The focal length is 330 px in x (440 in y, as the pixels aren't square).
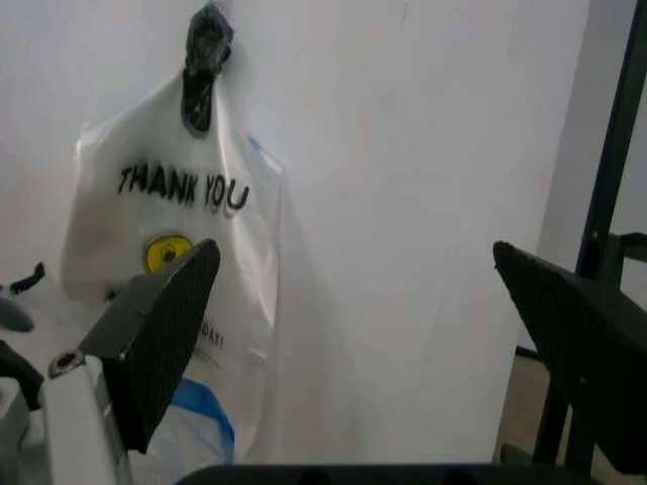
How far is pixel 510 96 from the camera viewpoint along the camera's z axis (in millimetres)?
458

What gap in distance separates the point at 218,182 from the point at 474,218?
353 mm

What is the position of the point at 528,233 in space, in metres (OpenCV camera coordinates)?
(0.297, -0.012, 0.466)

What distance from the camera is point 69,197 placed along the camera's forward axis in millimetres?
483

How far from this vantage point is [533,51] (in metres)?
0.45

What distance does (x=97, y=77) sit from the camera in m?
0.47

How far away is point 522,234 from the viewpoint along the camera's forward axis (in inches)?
18.35

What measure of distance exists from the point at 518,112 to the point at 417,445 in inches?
15.26

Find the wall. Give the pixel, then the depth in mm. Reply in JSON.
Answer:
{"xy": [425, 201], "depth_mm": 467}

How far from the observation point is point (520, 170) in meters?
0.46

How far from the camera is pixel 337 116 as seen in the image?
0.46 m

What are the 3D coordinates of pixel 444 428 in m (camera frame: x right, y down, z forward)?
(0.182, 0.203, 0.480)

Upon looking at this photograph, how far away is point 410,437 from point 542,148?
14.37 inches

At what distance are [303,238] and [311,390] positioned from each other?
16.8 cm

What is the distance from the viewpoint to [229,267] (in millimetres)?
400
